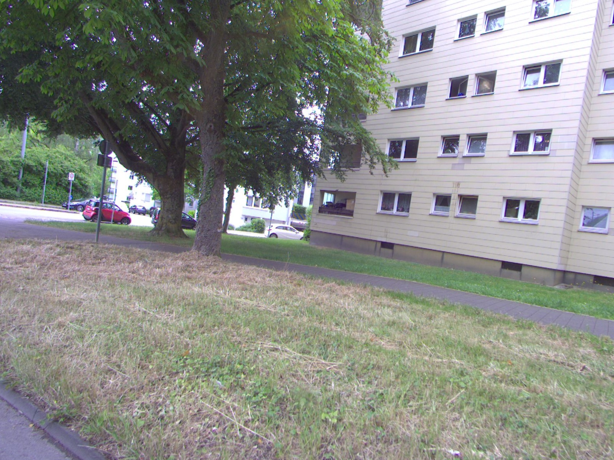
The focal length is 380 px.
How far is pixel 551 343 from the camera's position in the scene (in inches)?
194

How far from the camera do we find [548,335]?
5.58 metres

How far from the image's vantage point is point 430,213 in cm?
1759

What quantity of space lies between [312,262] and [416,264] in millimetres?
5877

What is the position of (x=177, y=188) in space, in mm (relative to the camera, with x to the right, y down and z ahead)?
(-5502, -1717, 16643)

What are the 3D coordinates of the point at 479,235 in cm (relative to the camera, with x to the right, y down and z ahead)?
(742, 23, 1583)

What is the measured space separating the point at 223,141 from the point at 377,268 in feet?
24.0

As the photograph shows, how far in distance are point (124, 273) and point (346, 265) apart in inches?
303

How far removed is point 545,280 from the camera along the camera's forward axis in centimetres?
1389

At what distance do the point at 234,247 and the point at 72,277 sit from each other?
10.0 metres

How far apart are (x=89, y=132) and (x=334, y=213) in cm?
1293

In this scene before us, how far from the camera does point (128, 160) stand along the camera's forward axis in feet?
51.3

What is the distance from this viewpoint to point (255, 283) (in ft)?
21.7

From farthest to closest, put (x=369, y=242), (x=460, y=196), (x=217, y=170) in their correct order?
(x=369, y=242) → (x=460, y=196) → (x=217, y=170)

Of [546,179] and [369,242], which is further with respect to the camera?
[369,242]

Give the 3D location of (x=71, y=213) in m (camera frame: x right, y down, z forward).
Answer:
(-18.92, -1.28, 32.05)

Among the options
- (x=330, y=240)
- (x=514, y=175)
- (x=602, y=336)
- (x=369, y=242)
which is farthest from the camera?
(x=330, y=240)

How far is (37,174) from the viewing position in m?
40.1

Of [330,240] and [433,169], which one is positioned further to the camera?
[330,240]

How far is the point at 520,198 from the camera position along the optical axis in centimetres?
1487

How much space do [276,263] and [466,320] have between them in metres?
7.24

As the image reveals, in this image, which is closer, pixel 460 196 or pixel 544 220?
pixel 544 220

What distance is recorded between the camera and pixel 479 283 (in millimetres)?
12394
